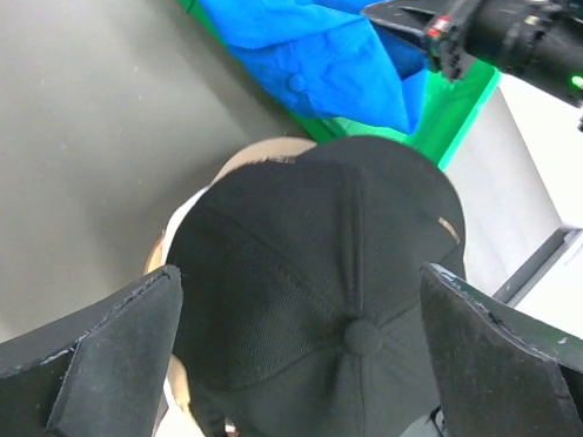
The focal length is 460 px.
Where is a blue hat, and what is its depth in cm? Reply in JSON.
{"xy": [287, 4], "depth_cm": 36.2}
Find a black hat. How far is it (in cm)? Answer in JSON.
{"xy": [301, 254], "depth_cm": 20.4}
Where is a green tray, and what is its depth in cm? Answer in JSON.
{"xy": [451, 101], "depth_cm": 59.1}
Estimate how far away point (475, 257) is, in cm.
61.3
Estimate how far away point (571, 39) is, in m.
0.323
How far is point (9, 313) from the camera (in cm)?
37.2
